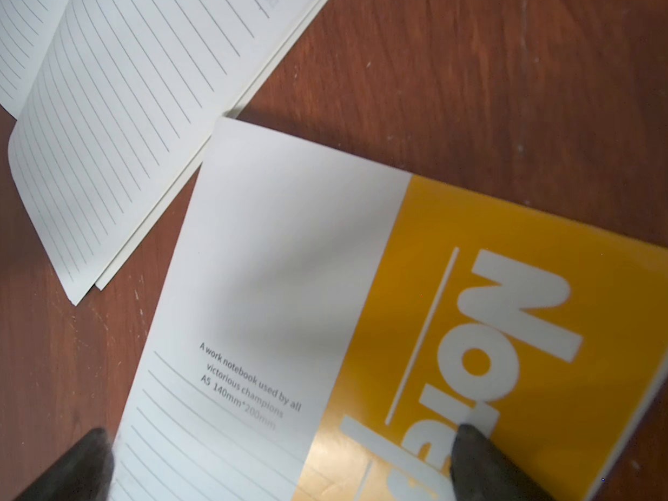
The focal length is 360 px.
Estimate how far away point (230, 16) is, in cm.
13.8
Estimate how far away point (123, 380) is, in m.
0.183
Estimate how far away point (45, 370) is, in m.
0.231
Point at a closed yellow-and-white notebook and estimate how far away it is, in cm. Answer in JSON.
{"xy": [344, 288], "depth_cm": 11.5}
